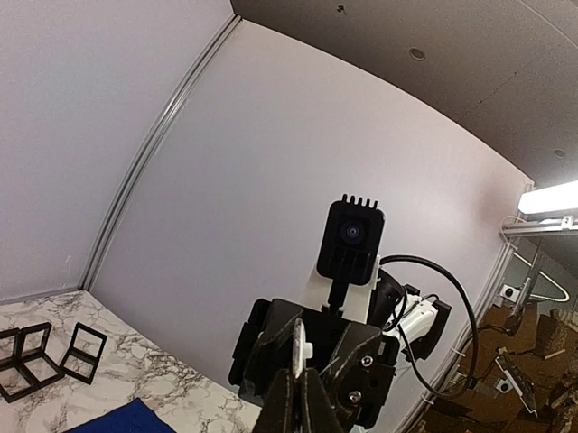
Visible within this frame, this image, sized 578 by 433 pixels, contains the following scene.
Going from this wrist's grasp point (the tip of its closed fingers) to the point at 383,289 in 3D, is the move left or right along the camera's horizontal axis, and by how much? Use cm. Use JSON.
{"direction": "right", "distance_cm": 7.7}

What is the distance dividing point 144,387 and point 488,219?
3.134ft

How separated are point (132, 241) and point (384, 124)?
0.77 m

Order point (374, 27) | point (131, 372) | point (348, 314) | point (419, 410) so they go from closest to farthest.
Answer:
1. point (348, 314)
2. point (131, 372)
3. point (419, 410)
4. point (374, 27)

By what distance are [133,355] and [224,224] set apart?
1.324ft

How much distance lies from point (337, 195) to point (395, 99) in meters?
0.32

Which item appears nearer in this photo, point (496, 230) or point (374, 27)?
point (496, 230)

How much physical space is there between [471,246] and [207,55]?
93.4cm

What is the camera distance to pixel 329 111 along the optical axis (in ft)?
2.55

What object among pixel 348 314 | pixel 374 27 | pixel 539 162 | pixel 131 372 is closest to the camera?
pixel 348 314

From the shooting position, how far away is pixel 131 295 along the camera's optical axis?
764 millimetres

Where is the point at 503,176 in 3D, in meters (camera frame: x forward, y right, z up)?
(0.748, 0.614, 0.135)

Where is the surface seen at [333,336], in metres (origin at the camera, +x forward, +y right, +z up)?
(0.172, 0.023, -0.068)

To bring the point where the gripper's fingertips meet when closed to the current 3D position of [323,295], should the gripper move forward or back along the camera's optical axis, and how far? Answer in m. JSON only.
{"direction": "forward", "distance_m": 0.106}

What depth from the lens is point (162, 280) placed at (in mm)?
764

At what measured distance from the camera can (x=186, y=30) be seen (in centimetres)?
66.3

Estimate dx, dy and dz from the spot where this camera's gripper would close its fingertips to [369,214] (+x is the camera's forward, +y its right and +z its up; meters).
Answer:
(0.090, 0.045, 0.058)

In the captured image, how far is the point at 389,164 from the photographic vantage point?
76.3 cm

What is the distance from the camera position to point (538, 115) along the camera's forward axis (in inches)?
63.21

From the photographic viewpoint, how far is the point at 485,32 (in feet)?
4.23

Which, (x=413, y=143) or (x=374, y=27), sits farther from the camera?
(x=374, y=27)

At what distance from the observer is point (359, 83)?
30.73 inches

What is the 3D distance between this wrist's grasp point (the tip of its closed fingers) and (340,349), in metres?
0.04

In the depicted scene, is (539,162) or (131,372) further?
(539,162)

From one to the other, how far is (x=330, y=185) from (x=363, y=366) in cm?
63.7

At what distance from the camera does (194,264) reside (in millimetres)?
764

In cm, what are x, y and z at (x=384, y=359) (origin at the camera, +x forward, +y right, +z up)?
(17.8, 5.8, -8.9)
